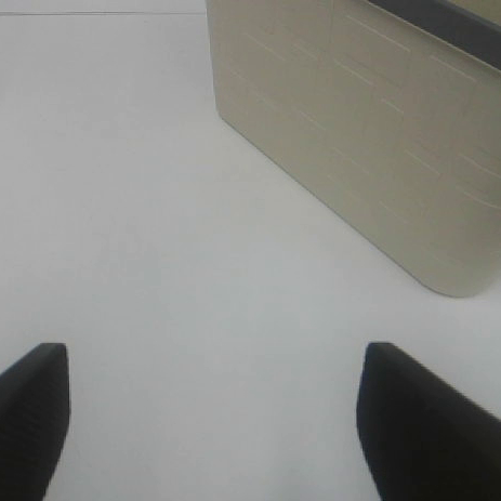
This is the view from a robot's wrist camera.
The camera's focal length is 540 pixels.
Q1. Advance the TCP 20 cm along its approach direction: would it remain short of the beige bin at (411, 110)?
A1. yes

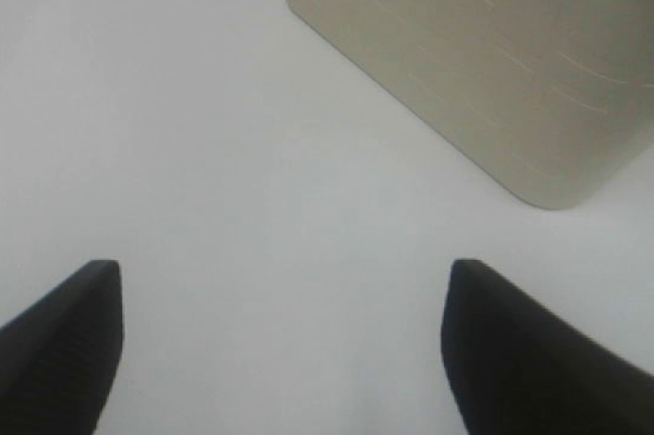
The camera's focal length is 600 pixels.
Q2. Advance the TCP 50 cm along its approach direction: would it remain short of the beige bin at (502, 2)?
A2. no

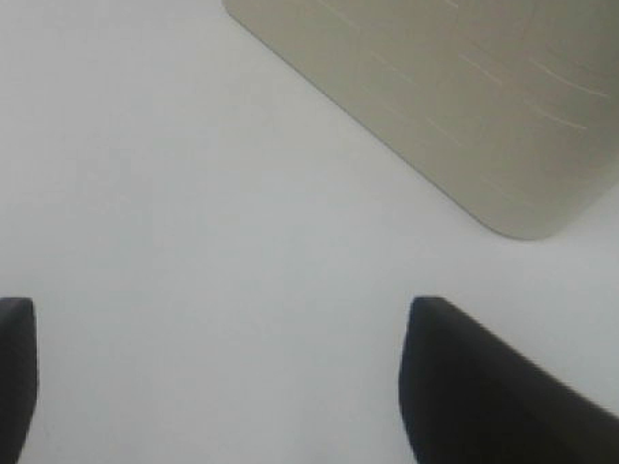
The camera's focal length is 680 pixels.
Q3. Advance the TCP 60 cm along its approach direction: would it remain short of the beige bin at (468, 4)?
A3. no

